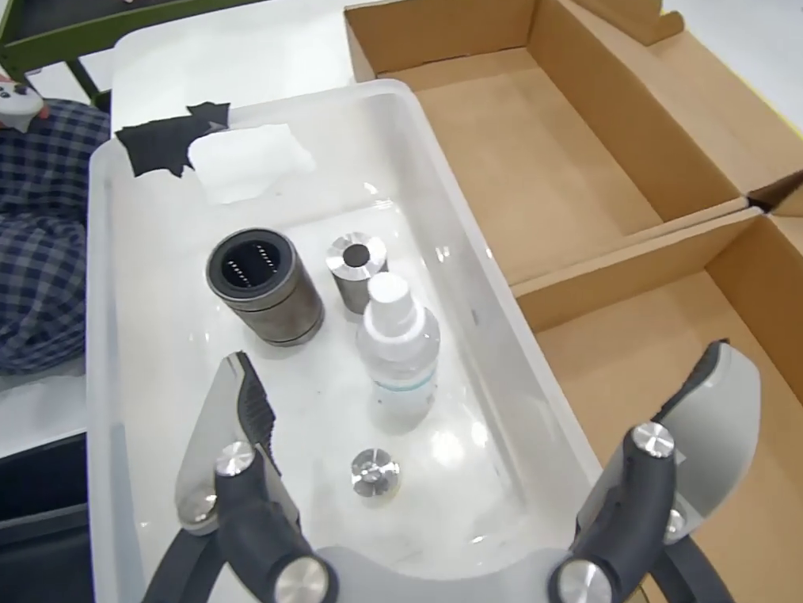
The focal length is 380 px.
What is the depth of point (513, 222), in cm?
32.5
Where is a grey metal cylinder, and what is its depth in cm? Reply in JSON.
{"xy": [356, 270], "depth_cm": 24.0}
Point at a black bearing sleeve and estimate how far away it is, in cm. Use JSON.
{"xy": [264, 285], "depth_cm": 21.4}
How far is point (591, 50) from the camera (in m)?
0.349
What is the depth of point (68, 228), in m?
0.451
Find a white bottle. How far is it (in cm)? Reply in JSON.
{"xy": [397, 348], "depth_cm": 17.3}
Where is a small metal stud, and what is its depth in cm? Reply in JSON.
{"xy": [374, 475], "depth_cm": 19.6}
